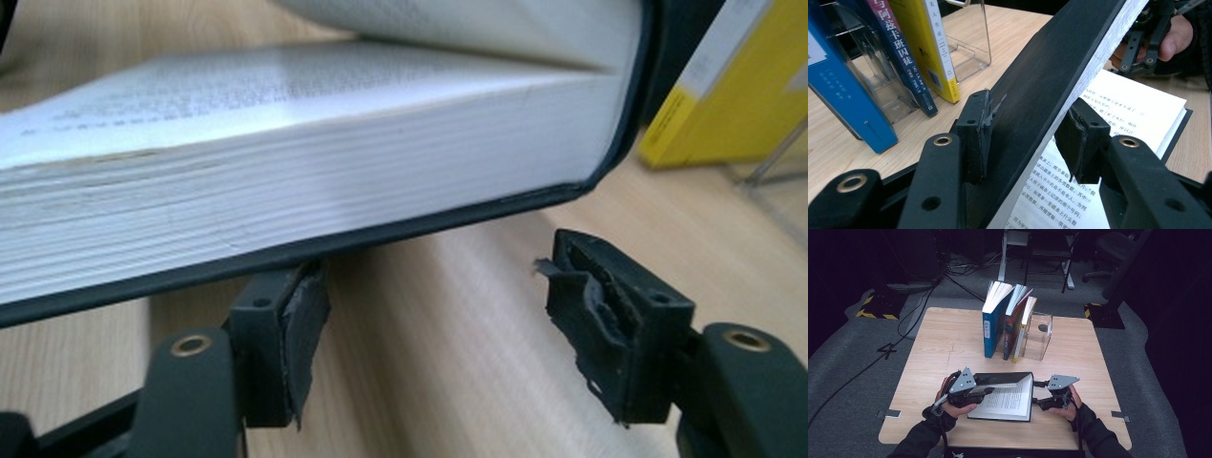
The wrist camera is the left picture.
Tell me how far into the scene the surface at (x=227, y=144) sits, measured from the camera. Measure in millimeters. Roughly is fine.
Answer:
70 millimeters
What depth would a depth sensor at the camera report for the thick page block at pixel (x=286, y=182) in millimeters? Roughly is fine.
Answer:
76 millimeters
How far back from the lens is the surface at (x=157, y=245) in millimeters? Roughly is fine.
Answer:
74 millimeters
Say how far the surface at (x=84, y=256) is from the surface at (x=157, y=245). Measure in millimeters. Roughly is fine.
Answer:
12 millimeters
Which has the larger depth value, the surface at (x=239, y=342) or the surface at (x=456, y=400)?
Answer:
The surface at (x=456, y=400)
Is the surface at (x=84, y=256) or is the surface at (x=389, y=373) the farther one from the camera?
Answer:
The surface at (x=389, y=373)
